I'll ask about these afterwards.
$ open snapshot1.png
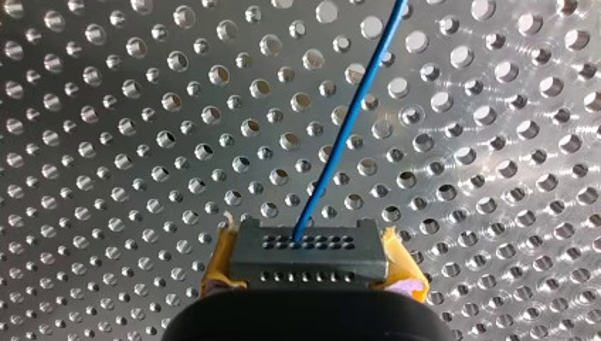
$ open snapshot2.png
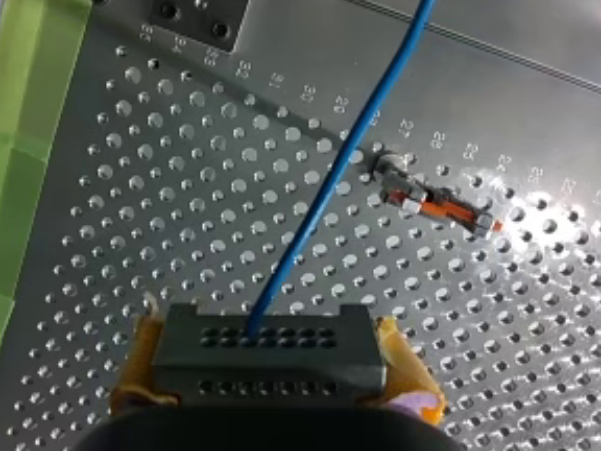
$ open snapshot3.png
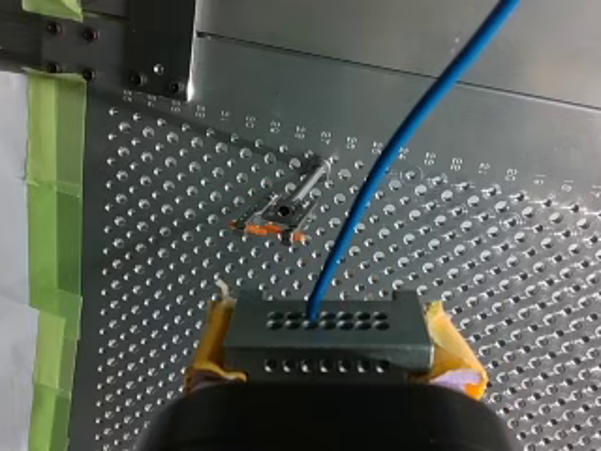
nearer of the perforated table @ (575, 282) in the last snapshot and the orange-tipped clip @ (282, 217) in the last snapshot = orange-tipped clip
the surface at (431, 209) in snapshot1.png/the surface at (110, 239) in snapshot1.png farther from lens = surface at (110, 239) in snapshot1.png
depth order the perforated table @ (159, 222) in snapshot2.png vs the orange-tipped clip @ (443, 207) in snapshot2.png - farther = perforated table
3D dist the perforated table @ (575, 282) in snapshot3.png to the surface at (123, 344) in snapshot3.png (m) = 0.391
